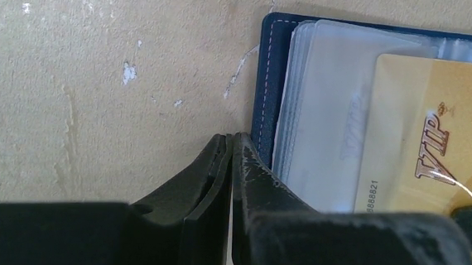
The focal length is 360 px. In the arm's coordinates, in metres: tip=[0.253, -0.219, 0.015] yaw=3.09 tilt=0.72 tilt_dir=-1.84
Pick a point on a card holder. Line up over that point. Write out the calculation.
Card holder: pixel (281, 23)
Going straight down, the gripper lands at: (231, 137)
Error right in the picture ≈ 0.018 m
Error up in the picture ≈ 0.049 m
Picture right, in the arm's axes = (cos(yaw), sin(yaw)) = (cos(3.09), sin(3.09)) = (-0.999, 0.052)
Picture up, in the arm's axes = (-sin(yaw), cos(yaw)) = (-0.052, -0.999)
Move = error right × picture right + error up × picture up = 0.018 × (-0.999, 0.052) + 0.049 × (-0.052, -0.999) = (-0.021, -0.048) m
New position = tip + move = (0.253, -0.219) + (-0.021, -0.048) = (0.232, -0.267) m
Distance to move = √((-0.021)² + (-0.048)²) = 0.052 m
Lined up before the move (within 0.02 m)? 0.052 ≥ 0.02, so no
